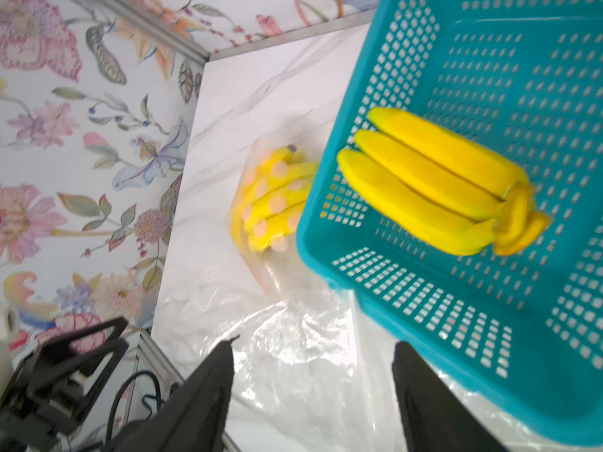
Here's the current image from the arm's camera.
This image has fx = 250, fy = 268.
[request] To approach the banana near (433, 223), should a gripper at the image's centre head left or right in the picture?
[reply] right
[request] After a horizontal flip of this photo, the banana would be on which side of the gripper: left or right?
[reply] left
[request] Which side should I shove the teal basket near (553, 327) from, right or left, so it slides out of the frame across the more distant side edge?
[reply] right
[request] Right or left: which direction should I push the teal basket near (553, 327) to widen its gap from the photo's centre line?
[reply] right
